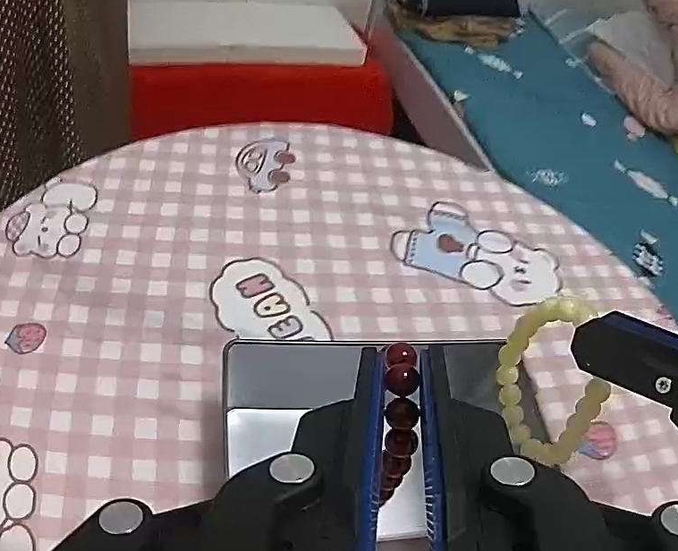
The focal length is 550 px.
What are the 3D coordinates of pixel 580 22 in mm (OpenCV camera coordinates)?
(781, -826, 1556)

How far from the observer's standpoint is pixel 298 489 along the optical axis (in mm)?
77

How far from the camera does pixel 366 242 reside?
403mm

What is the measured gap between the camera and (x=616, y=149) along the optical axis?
1.175m

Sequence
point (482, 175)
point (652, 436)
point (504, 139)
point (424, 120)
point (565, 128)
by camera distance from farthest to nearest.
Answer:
1. point (424, 120)
2. point (565, 128)
3. point (504, 139)
4. point (482, 175)
5. point (652, 436)

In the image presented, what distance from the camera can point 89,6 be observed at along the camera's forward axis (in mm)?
801

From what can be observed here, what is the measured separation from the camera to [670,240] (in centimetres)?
96.8

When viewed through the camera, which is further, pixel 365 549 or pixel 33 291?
pixel 33 291

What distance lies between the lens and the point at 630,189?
107.1cm

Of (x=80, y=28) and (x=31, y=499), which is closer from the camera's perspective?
(x=31, y=499)

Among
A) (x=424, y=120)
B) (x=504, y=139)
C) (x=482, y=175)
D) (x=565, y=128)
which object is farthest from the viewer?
(x=424, y=120)

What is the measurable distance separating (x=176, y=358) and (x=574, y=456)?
24.5 cm

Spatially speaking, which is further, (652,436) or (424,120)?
(424,120)

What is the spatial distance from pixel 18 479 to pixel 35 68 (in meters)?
0.647

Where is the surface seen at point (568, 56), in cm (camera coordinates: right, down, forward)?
(69.9, -67.1, 150.4)

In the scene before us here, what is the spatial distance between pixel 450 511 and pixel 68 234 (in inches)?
14.01

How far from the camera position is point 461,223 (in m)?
0.436

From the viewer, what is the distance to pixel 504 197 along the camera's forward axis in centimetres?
47.0

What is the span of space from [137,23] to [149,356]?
4.093ft

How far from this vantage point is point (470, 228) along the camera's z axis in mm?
434

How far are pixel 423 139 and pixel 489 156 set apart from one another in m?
0.294

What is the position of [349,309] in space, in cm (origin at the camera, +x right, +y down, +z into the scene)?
(0.7, 2.2, 35.9)

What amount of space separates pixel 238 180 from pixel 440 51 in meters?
1.092
